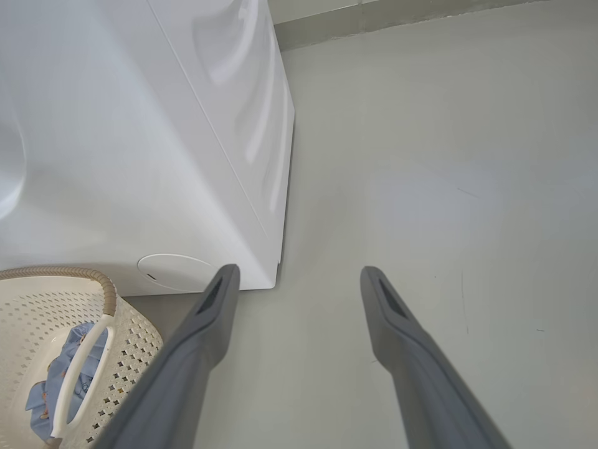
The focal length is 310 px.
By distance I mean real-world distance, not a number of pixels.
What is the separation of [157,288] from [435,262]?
0.368 meters

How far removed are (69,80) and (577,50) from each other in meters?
0.823

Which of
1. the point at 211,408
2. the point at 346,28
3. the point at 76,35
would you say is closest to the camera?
the point at 76,35

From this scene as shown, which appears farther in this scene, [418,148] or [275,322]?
[418,148]

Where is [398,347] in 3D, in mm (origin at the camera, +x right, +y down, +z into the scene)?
(24, 29, 75)

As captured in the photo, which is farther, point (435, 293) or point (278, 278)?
point (278, 278)

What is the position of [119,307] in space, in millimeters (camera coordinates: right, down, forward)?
(-188, 87, 316)

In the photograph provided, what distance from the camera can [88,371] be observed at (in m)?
0.330

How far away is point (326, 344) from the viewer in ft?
1.198

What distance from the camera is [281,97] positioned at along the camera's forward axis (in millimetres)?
534

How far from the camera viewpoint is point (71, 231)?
307mm

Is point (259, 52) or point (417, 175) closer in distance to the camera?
point (259, 52)

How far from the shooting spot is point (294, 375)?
352mm

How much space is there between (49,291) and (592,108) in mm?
851

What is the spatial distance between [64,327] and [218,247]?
330 mm

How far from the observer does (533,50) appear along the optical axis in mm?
608

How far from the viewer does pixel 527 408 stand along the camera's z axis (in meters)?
0.287

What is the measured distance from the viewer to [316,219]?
1.572ft

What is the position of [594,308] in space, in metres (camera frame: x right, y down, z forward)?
(0.312, 0.088, 0.323)

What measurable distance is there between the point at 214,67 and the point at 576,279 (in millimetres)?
442

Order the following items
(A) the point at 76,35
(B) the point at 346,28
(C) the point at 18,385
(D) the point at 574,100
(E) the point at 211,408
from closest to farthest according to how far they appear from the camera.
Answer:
1. (A) the point at 76,35
2. (E) the point at 211,408
3. (C) the point at 18,385
4. (D) the point at 574,100
5. (B) the point at 346,28

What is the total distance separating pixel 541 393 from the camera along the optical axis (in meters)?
0.291

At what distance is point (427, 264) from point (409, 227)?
0.060m
